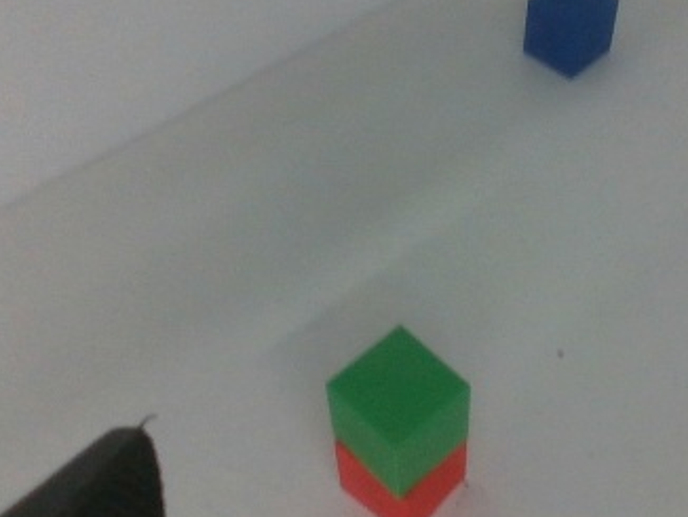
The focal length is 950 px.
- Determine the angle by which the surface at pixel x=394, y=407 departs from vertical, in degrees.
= 87
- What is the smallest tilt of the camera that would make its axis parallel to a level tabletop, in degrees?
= 50
